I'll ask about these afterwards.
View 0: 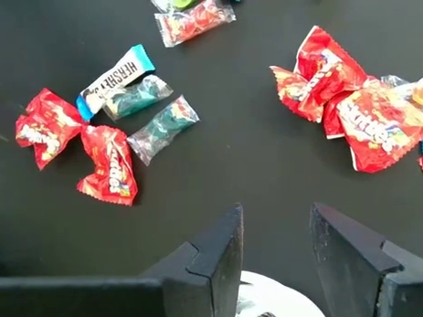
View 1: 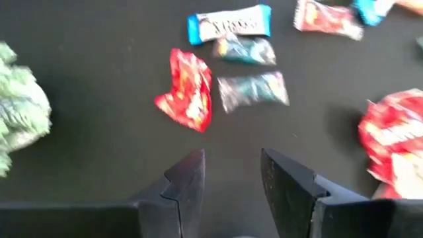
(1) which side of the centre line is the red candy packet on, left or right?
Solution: right
